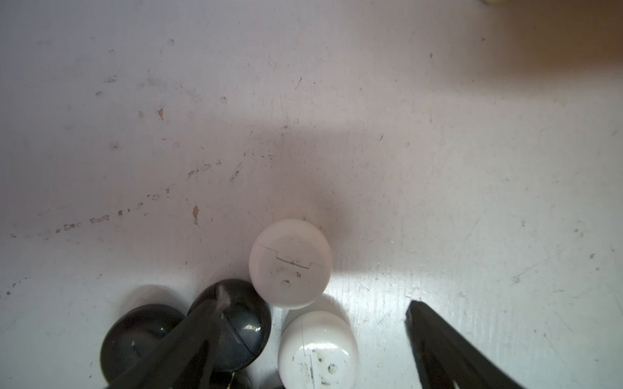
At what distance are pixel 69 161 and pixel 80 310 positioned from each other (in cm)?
8.9

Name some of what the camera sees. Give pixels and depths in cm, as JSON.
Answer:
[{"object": "black case", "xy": [236, 324], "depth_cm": 12.4}]

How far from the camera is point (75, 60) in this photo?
13.4 centimetres

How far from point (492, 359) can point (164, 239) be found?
230mm

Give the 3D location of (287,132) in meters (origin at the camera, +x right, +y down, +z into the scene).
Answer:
(-0.016, -0.035, 0.139)

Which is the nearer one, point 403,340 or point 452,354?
point 452,354

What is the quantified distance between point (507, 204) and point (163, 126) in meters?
0.23

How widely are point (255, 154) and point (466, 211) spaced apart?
0.464 feet

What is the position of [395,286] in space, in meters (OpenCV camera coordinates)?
(0.055, 0.059, 0.144)

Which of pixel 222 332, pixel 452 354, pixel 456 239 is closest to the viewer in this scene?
pixel 452 354

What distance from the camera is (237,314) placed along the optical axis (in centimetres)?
12.4

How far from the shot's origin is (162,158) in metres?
0.14

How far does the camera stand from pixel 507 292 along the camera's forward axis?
0.15 metres

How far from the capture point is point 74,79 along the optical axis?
13.4cm

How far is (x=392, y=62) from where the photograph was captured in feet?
0.46

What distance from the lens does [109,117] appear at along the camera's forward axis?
135 mm

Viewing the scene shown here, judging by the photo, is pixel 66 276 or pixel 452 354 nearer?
pixel 452 354

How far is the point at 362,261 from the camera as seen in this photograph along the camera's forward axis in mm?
143
